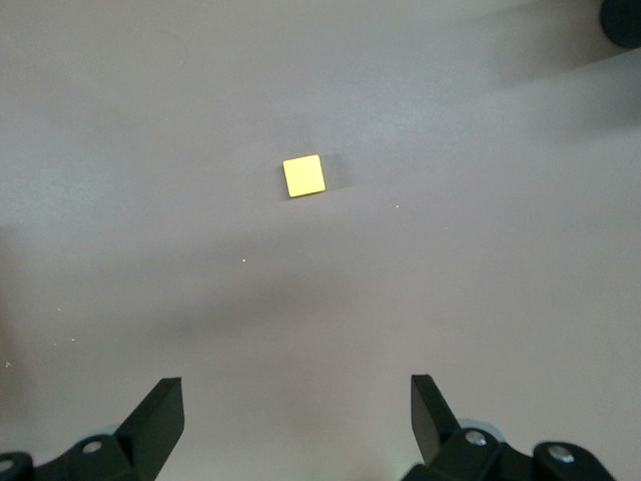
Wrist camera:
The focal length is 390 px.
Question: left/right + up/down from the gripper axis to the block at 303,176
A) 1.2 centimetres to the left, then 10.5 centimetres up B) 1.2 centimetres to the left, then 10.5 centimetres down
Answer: A

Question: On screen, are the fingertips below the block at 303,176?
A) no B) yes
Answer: B

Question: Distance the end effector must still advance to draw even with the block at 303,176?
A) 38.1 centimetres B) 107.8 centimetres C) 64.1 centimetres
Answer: A

